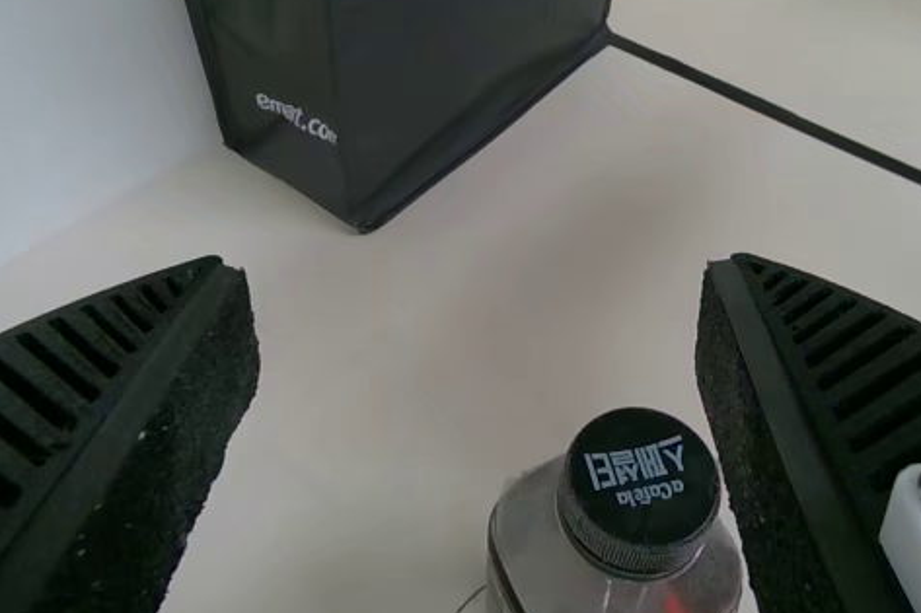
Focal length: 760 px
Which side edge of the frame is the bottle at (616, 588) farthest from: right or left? Left.
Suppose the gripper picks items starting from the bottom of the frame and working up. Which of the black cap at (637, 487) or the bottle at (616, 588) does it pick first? The bottle.
